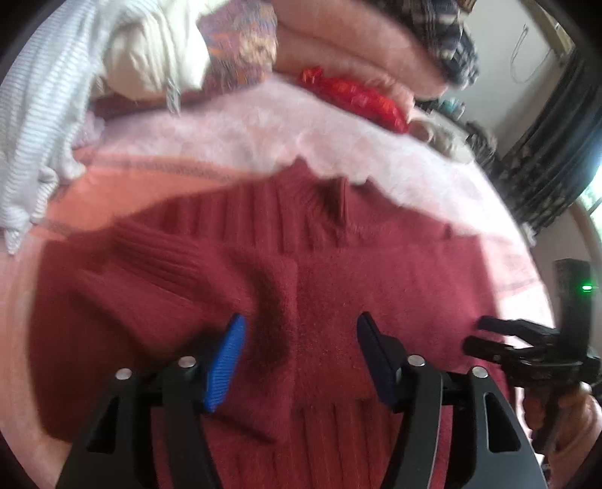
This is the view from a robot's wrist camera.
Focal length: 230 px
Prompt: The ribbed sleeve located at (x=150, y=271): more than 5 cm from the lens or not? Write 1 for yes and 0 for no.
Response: 1

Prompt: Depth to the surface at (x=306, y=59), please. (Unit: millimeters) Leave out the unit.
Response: 439

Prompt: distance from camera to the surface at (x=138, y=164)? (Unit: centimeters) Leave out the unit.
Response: 20.3

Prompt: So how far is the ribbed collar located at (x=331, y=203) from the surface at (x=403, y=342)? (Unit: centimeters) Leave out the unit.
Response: 15.2

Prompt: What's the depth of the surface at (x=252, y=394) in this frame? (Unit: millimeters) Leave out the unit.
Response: 119

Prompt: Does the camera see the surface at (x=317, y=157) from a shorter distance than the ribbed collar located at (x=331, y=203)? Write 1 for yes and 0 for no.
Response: 0

